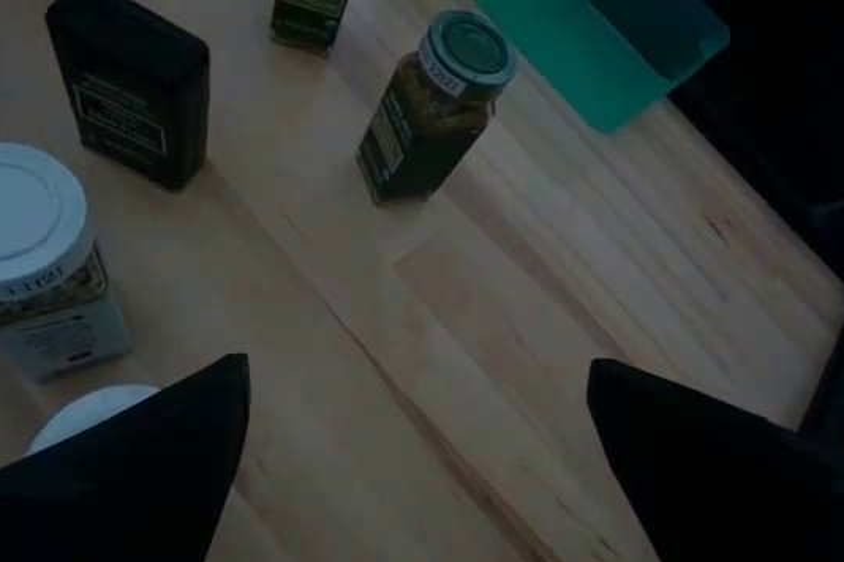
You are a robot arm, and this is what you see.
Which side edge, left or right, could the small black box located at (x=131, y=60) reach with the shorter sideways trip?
left
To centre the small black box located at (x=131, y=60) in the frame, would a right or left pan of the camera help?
left
